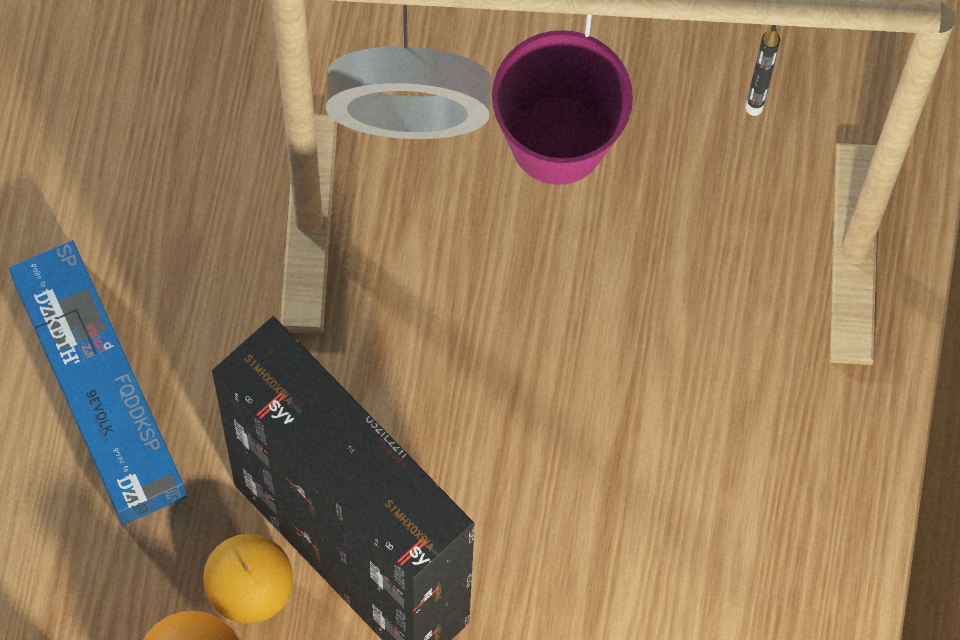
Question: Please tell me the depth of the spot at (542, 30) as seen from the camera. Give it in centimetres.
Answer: 273

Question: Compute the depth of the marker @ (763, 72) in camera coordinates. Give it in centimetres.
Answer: 233

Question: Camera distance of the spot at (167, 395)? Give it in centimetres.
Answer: 265

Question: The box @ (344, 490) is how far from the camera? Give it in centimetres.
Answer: 233

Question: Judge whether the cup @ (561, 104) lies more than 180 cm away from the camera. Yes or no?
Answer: Yes.

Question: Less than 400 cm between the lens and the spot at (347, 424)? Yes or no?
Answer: Yes.

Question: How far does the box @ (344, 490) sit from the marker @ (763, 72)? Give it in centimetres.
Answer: 36

